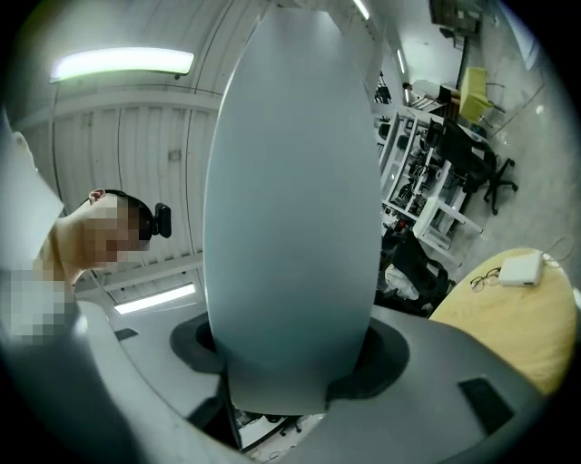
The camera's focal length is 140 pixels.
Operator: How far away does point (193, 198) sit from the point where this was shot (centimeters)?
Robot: About 160.2 cm.
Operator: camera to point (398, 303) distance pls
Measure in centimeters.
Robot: About 123.4 cm.
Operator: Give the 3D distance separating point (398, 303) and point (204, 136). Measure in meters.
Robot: About 2.992 m.
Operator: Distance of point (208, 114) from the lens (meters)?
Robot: About 1.170 m.
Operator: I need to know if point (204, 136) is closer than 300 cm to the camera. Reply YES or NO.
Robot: YES.
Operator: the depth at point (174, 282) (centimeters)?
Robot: About 194.8 cm.
